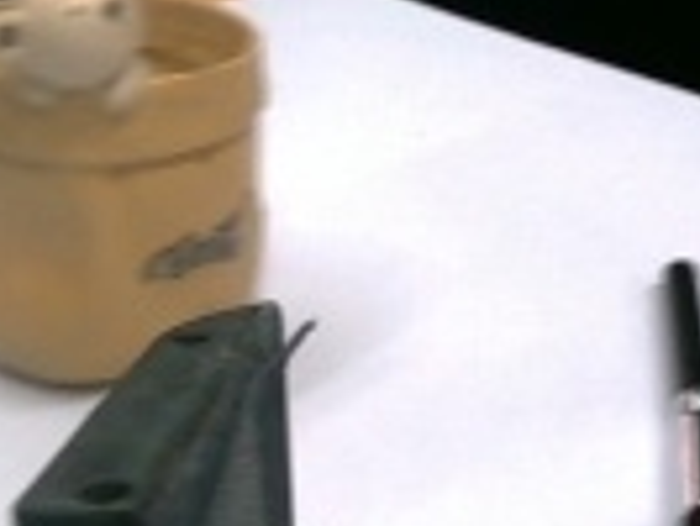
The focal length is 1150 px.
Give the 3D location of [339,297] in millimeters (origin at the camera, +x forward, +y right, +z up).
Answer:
(338, -2, -10)

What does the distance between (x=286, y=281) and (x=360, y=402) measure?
6.3cm

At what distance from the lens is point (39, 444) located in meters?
0.27

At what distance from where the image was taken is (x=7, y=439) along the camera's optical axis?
0.903 ft

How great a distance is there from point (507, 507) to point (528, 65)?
306 millimetres

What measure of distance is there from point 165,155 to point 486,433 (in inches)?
4.03

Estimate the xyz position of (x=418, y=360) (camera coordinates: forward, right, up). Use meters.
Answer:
(0.311, 0.019, -0.027)

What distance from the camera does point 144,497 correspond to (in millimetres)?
70

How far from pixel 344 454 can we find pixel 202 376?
190 millimetres

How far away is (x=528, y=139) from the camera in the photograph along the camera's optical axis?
447mm

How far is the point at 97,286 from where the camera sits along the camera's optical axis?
0.28m

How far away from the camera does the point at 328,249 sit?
1.192ft

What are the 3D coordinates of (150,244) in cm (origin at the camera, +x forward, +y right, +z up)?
(27.7, -4.6, 0.4)

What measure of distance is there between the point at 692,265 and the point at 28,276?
19.0 cm

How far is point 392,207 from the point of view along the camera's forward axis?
0.39 metres

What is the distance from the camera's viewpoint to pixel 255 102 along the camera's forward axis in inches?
11.60

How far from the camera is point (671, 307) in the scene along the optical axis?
324mm

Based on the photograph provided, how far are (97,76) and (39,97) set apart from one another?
14 mm
